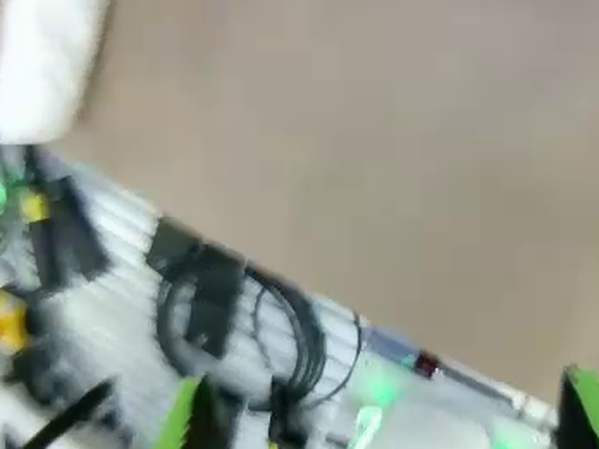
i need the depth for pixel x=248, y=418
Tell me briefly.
The distance from the camera to pixel x=248, y=418 is 81.6 centimetres.
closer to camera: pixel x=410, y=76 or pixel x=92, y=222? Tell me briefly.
Looking at pixel x=410, y=76 and pixel x=92, y=222, what sits nearer the lens is pixel x=410, y=76.
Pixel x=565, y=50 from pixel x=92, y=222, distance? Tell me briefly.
The distance of pixel x=565, y=50 from pixel x=92, y=222 is about 67.4 centimetres.
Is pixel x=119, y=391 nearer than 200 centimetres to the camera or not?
Yes
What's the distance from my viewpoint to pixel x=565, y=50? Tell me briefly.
In this image, the depth of pixel x=565, y=50 is roughly 39.7 centimetres.
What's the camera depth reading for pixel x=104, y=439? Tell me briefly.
The depth of pixel x=104, y=439 is 99.1 centimetres.
